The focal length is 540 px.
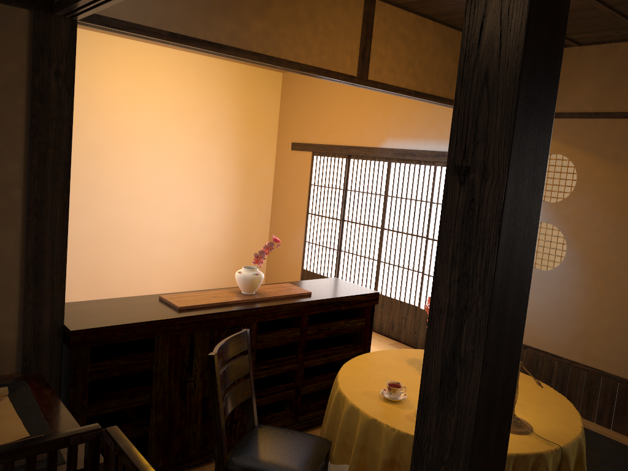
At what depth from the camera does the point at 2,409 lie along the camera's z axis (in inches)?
86.6

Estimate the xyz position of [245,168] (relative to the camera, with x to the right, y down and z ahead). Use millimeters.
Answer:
(-943, -694, 7428)

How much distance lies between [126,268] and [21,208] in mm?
4190

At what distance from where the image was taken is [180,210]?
6899mm

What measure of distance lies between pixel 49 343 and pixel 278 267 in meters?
5.08

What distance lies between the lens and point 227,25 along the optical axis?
3.05m

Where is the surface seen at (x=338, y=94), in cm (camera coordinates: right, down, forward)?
(30, -156, 673)

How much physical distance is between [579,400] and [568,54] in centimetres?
289

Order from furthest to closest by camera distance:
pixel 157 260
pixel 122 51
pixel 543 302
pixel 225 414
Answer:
1. pixel 157 260
2. pixel 122 51
3. pixel 543 302
4. pixel 225 414

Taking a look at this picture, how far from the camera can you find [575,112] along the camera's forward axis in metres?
4.52

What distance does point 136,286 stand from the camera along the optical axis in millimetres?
6668

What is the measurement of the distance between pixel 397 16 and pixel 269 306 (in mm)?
2242

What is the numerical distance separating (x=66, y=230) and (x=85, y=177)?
12.3 feet

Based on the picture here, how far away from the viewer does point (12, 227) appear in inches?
98.6

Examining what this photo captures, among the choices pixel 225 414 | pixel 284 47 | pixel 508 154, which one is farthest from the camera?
pixel 284 47

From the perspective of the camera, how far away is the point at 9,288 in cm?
253

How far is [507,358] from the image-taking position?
0.83 m

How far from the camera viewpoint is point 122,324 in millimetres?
2792

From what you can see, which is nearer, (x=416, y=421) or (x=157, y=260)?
(x=416, y=421)

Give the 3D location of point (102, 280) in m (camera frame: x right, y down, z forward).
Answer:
(-2.48, 0.71, 6.39)

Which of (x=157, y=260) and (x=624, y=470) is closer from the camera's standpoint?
(x=624, y=470)

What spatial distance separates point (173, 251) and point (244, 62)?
2604 mm

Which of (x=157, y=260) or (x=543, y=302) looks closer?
(x=543, y=302)
